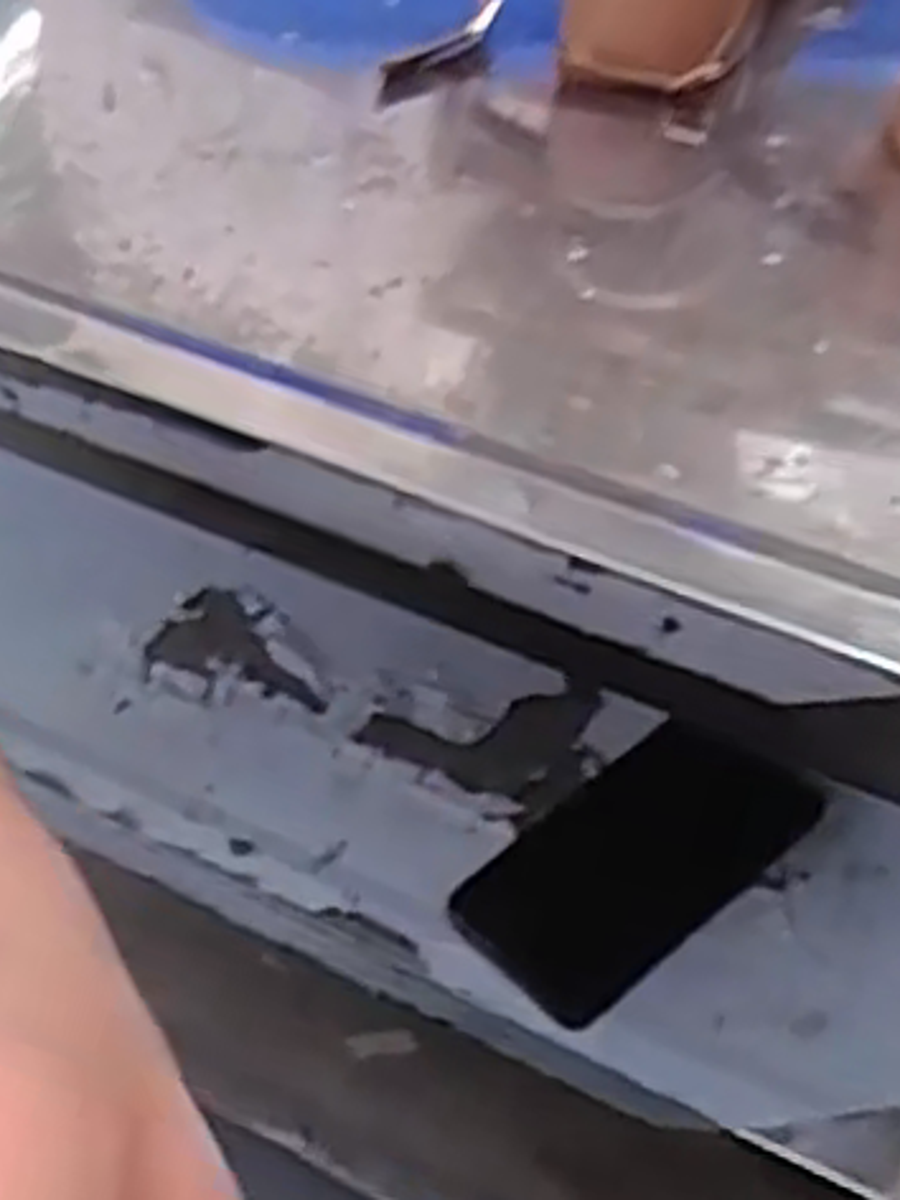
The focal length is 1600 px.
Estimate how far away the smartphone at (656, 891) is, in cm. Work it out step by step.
Edges: (510, 981), (765, 759)
Actual size across the line of sight: about 14.1 cm
Apparent size = sqrt((765 - 510)^2 + (981 - 759)^2) = 338 px
Depth = focal length * actual size / apparent size = 1600 * 14.1 / 338 = 66.7 cm
